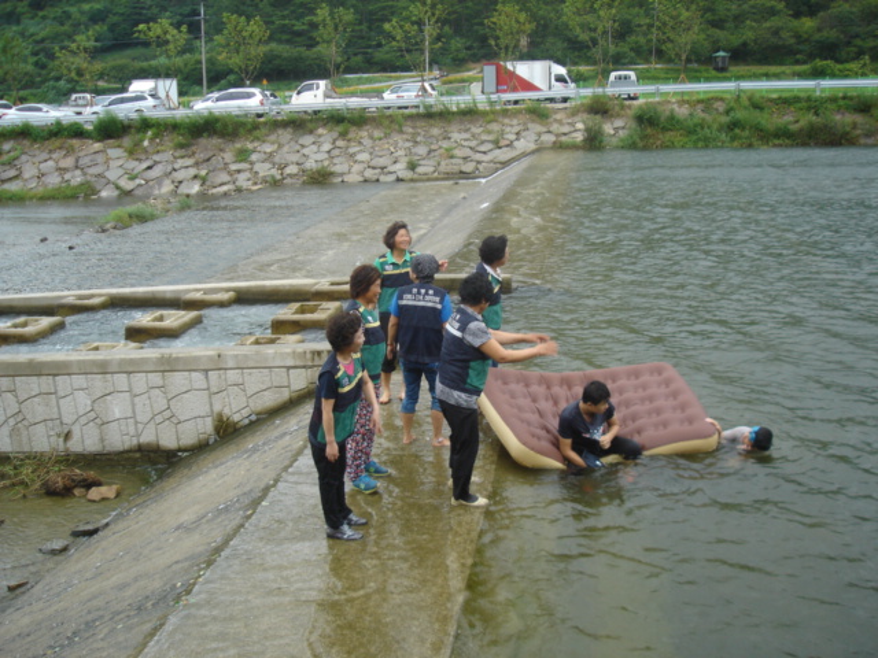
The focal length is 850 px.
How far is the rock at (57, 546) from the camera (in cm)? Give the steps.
Edge pixels: (39, 551), (70, 541)
True size ≈ 30.1 cm
Apparent size = √((70 − 39)² + (551 − 541)²) = 33 px
Depth = focal length × true size / apparent size = 850 × 30.1 / 33 = 775.3 cm
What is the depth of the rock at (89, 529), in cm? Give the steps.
Edge pixels: (70, 532), (104, 528)
True size ≈ 32.1 cm
Apparent size = √((104 − 70)² + (532 − 528)²) = 34 px
Depth = focal length × true size / apparent size = 850 × 32.1 / 34 = 802.5 cm
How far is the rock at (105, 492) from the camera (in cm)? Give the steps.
Edge pixels: (85, 495), (120, 491)
True size ≈ 36.5 cm
Apparent size = √((120 − 85)² + (495 − 491)²) = 35 px
Depth = focal length × true size / apparent size = 850 × 36.5 / 35 = 886.4 cm
